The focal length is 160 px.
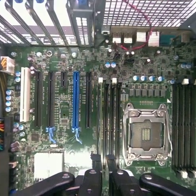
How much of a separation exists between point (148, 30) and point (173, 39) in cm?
5.8

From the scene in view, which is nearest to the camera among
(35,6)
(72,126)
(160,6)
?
(35,6)

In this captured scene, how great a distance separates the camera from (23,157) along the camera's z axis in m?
0.263

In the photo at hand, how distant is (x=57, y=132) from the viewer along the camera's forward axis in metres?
0.266

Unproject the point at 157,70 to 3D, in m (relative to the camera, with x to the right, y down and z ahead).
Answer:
(0.101, -0.046, 0.275)

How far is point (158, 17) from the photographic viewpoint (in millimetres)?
211

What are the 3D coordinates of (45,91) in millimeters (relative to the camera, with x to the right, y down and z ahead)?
(-88, -11, 267)

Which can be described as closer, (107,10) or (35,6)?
(35,6)

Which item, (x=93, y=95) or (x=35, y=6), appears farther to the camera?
(x=93, y=95)

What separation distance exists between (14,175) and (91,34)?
0.254 metres

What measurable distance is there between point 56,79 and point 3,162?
146mm

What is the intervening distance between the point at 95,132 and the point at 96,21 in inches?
6.61

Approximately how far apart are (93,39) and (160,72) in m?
0.127

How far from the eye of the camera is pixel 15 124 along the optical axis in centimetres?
25.7

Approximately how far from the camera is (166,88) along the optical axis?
0.274 metres

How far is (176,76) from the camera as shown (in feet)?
0.902

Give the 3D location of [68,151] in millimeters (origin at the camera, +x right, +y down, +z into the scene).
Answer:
(-49, 89, 265)

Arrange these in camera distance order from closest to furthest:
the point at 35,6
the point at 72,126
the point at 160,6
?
the point at 35,6 < the point at 160,6 < the point at 72,126

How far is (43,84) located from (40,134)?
84mm

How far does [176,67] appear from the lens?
0.276 meters

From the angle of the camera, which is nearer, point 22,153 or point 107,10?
point 107,10

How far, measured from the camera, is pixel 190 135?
27.0 cm

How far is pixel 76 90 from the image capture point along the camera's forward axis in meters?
0.261
